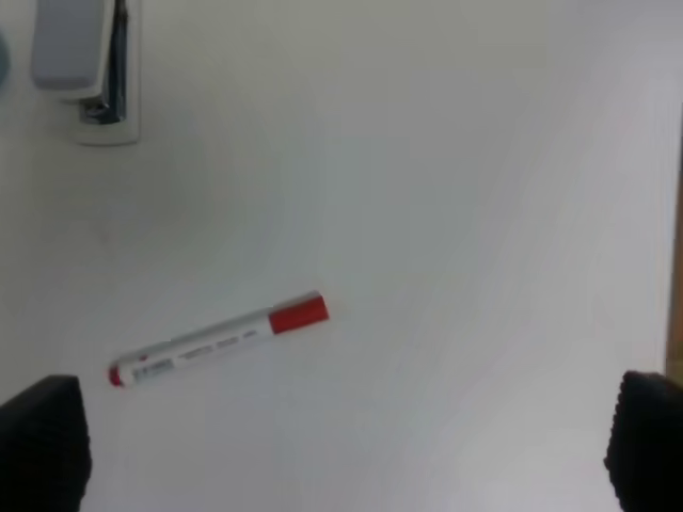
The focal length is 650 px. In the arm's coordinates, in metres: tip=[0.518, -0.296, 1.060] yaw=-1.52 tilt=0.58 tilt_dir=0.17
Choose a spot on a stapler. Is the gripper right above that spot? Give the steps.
Stapler: pixel (86, 40)
Spot straight below the gripper: (369, 386)
Offset right in the picture ≈ -0.160 m
Offset up in the picture ≈ 0.198 m
Picture right, in the arm's axes = (cos(yaw), sin(yaw)) = (cos(-1.52), sin(-1.52)) = (0.051, -0.999)
Picture up, in the arm's axes = (-sin(yaw), cos(yaw)) = (0.999, 0.051)
Move = offset right × picture right + offset up × picture up = -0.160 × (0.051, -0.999) + 0.198 × (0.999, 0.051) = (0.190, 0.170) m
New position = tip + move = (0.518, -0.296) + (0.190, 0.170) = (0.708, -0.126) m
Length of the move = √(0.190² + 0.170²) = 0.255 m
Lined up (within 0.02 m)? 0.255 ≥ 0.02, so no
